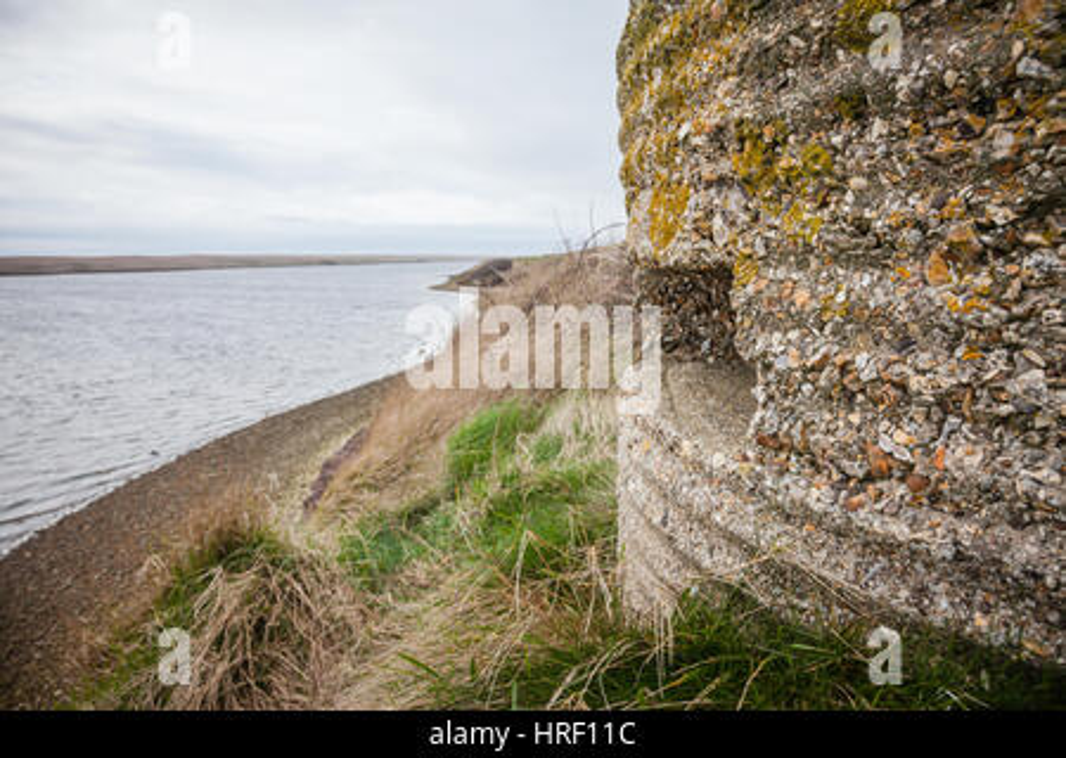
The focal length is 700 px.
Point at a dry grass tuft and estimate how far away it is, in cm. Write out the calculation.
Pixel: (245, 628)
Edges: (88, 697), (351, 588)
Size in the image = sqrt((351 - 88)**2 + (697 - 588)**2) = 285 px
Actual size ~ 75.0 cm
Depth = focal length * actual size / size in the image = 700 * 75.0 / 285 = 184.2 cm
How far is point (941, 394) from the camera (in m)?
0.804
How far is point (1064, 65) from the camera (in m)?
0.734
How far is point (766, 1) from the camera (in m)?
0.903
